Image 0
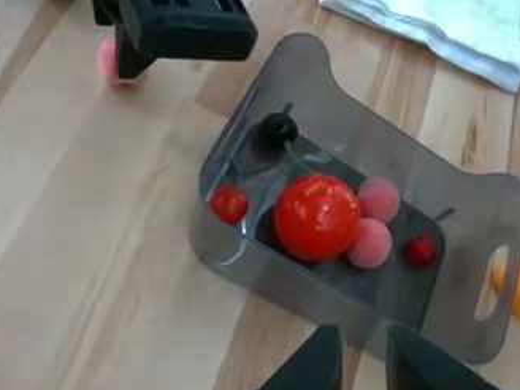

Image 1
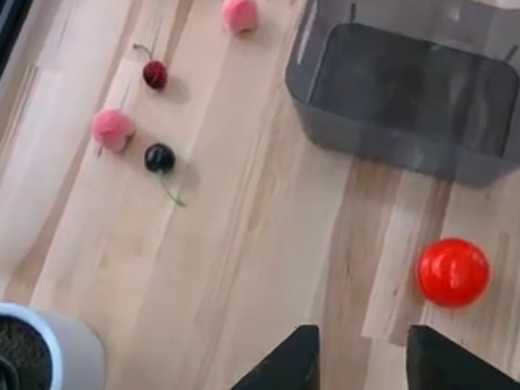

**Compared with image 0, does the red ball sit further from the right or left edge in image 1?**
Left

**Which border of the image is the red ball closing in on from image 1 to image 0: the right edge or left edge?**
Left edge

